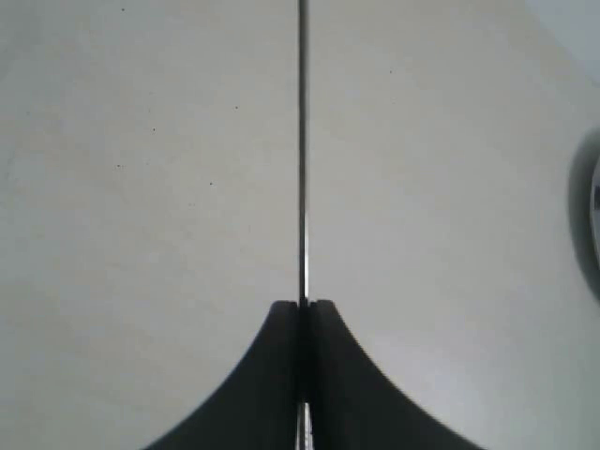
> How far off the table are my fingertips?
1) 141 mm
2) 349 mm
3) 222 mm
1
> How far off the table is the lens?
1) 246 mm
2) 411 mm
1
